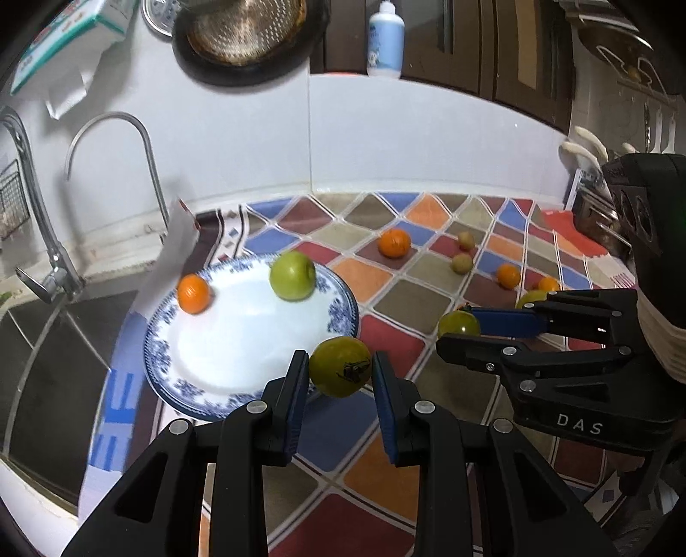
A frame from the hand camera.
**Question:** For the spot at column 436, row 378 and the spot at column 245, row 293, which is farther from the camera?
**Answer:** The spot at column 245, row 293

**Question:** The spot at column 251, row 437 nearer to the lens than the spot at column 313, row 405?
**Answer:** Yes

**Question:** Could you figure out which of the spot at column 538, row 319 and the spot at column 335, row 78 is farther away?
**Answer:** The spot at column 335, row 78

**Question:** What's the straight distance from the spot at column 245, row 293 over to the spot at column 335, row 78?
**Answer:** About 34.2 cm

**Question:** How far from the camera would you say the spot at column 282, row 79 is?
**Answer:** About 29.3 cm

